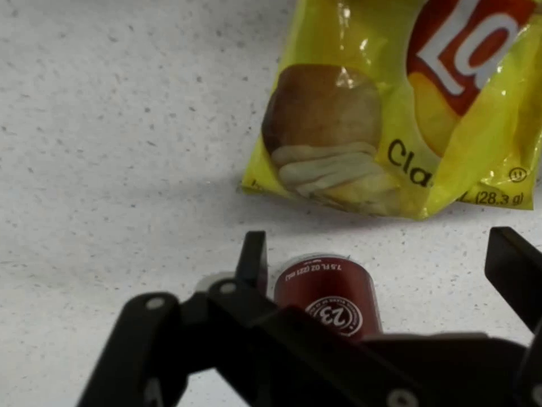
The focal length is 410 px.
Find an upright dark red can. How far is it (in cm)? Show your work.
Position in the image: (324, 297)
Edges: (286, 268), (379, 313)
Apparent size = √((379 − 286)² + (313 − 268)²) = 103 px
Actual size ≈ 5.4 cm
Depth = focal length × actual size / apparent size = 410 × 5.4 / 103 = 21.5 cm
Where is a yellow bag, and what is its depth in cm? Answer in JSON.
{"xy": [403, 118], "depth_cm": 12.4}
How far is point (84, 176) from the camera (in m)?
0.189
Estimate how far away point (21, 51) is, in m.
0.152
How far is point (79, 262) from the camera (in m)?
0.224
